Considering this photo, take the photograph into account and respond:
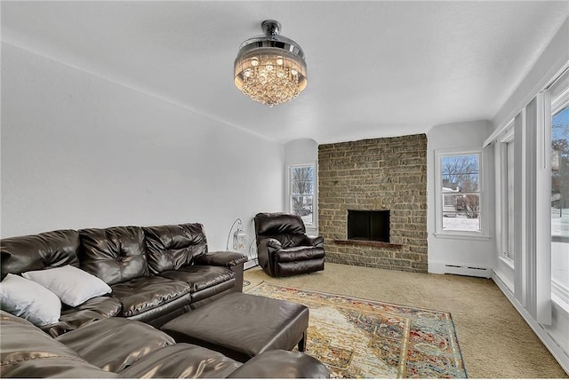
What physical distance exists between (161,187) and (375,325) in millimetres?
2969

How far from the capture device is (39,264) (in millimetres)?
2160

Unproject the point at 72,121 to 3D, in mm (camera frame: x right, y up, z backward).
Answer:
(-2067, 672, -2756)

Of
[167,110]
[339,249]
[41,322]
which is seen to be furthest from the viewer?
[339,249]

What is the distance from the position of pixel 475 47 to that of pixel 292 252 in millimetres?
3400

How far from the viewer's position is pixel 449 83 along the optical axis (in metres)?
3.10

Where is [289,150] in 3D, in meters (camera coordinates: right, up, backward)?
(0.11, 0.92, -6.57)

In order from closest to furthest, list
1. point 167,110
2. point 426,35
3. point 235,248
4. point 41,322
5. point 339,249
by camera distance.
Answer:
point 41,322, point 426,35, point 167,110, point 235,248, point 339,249

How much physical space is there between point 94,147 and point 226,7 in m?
2.05

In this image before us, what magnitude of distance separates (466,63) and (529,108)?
782mm

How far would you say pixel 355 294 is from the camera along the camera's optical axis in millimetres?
3791

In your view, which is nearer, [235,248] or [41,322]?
[41,322]

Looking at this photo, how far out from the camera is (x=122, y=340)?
1.37 m

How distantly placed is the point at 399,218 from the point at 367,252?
0.90 metres

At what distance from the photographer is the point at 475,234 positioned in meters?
4.72

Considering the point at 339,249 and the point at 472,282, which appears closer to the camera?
the point at 472,282

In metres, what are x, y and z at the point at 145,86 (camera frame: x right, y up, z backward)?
(-1.60, 1.19, -3.26)

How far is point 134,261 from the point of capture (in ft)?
9.26

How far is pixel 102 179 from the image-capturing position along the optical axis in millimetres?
3006

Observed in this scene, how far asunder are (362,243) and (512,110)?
3.25 meters

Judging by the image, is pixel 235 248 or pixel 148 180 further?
pixel 235 248

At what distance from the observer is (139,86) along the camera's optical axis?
3.25 m

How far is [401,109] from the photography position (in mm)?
3971
